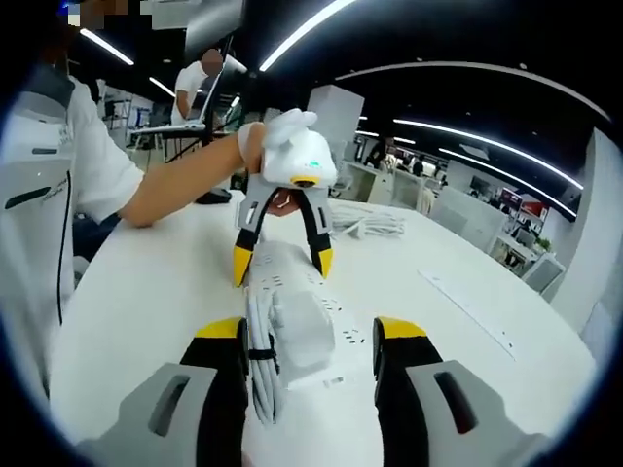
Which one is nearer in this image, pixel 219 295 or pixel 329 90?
pixel 219 295

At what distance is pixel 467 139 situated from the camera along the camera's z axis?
133.94 inches

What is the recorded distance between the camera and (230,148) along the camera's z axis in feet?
0.879

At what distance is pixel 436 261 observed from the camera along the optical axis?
0.452m

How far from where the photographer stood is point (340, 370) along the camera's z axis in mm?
151

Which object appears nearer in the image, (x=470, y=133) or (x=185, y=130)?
(x=185, y=130)

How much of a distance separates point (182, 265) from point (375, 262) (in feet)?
1.090

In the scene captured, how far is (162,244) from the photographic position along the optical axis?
267 mm

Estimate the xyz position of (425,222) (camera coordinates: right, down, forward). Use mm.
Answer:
(513, -48, 815)

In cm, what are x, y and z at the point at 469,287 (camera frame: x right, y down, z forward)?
(36.6, 12.6, 35.7)

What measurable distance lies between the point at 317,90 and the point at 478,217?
15.509ft

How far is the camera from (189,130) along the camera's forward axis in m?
0.553

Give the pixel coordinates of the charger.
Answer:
[301,331]

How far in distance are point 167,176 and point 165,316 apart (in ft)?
0.717

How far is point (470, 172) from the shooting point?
374.5cm

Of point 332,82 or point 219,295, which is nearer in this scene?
point 219,295

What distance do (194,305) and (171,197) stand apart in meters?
0.186

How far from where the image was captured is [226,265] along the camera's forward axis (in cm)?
27.1
